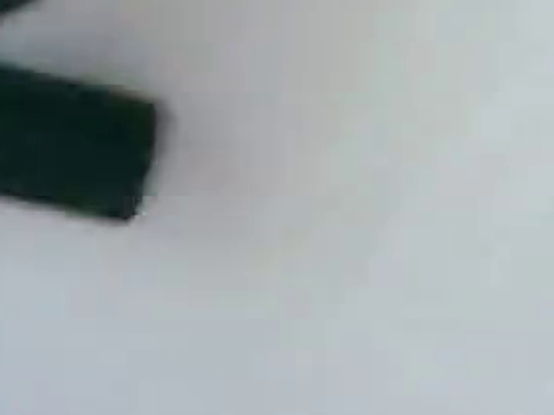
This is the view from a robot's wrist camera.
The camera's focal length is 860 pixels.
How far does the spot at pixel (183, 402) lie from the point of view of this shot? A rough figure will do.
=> Roughly 21 centimetres.
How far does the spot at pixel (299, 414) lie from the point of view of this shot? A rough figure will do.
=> Roughly 21 centimetres.
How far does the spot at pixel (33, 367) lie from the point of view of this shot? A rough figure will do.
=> Roughly 21 centimetres.
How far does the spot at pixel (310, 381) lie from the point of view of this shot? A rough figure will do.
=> Roughly 21 centimetres.
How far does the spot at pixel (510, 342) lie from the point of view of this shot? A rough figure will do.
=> Roughly 20 centimetres.
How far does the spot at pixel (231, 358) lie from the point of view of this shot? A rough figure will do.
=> Roughly 21 centimetres.
